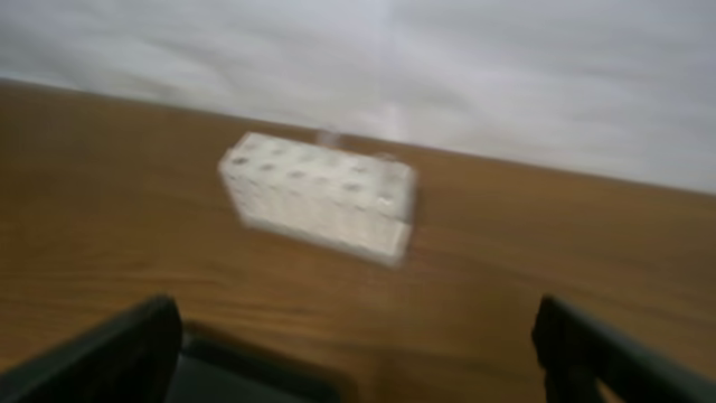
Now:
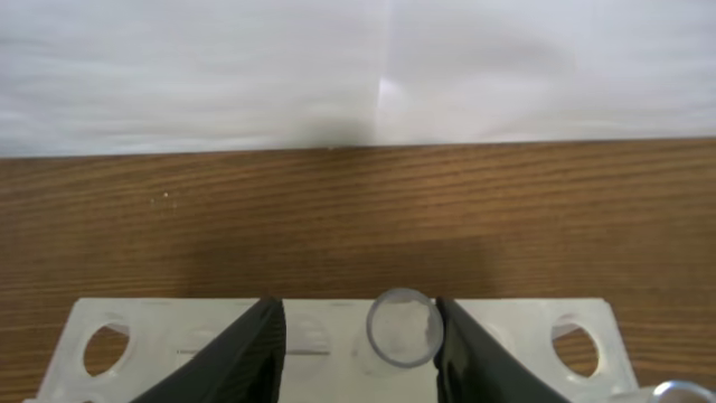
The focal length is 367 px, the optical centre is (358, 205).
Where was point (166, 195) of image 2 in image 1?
hidden
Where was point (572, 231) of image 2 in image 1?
[471, 198]
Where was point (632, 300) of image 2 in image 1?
[485, 232]
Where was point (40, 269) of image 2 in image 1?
[219, 157]
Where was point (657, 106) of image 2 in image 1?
[545, 145]
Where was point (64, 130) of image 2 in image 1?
[245, 104]
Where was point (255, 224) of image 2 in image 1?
hidden
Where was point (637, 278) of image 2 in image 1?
[494, 225]
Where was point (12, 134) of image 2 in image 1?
[224, 103]
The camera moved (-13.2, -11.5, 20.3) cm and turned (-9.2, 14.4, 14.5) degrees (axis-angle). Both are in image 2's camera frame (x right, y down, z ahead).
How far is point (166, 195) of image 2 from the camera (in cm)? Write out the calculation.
Match in image 1: hidden, so can't triangulate
Depth ≈ 25.5 cm
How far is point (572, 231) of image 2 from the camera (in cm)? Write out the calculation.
Match in image 1: (471, 198)
Lens distortion: small
Without the rotation = (471, 198) rotated by (9.2, -14.4, -14.5) degrees = (365, 124)
Shift in x = 365 - 572 = -207 px
Pixels from centre = 365 - 358 = 7 px
Depth = (focal length * move right - pixels from centre * move ahead) / shift = (367 * (-13.2) - 7 * 20.3) / (-207) = (-4844.4 - 142.1) / (-207) = -4986.5 / (-207) = 24.1 cm
